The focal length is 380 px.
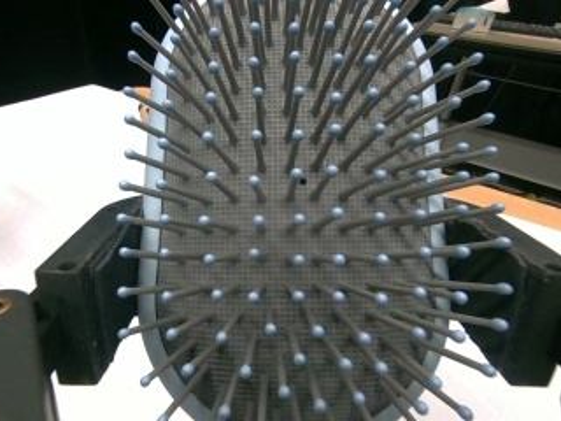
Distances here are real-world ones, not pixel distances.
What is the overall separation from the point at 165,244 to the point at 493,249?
0.218 ft

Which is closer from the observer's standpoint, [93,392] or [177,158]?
[177,158]

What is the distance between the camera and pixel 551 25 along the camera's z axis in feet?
4.332

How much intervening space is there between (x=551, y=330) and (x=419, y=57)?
2.41 inches

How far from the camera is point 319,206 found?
0.085 meters

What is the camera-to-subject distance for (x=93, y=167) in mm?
379

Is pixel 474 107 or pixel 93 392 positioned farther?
pixel 474 107

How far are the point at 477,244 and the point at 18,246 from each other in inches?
11.87

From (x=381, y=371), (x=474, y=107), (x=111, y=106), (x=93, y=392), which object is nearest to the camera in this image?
(x=381, y=371)

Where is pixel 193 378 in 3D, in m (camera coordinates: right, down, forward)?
(-0.017, 0.033, 0.075)

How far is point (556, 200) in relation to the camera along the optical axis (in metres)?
1.655

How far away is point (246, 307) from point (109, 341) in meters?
0.028

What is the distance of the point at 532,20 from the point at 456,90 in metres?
0.302

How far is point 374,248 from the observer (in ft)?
0.275

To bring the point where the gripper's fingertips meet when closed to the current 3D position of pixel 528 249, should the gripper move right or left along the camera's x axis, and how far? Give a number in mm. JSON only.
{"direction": "right", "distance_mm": 44}

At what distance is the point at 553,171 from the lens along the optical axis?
4.795 feet

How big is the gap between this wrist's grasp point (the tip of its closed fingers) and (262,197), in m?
0.034

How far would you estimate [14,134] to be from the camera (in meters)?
0.424

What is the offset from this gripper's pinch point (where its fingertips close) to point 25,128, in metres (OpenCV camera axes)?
(-0.309, -0.105, 0.326)

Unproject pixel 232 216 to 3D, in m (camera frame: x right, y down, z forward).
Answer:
(-0.011, 0.001, 0.083)

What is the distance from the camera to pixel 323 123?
0.082m

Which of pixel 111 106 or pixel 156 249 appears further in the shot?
pixel 111 106

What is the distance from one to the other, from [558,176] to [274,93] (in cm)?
171.4

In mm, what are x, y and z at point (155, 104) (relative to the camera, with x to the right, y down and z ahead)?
(-27, -23, 81)

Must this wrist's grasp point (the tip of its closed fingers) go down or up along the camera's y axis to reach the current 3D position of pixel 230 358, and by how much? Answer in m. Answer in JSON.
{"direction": "down", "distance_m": 0.024}

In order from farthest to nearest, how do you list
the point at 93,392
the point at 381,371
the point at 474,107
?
the point at 474,107, the point at 93,392, the point at 381,371

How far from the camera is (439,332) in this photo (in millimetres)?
75
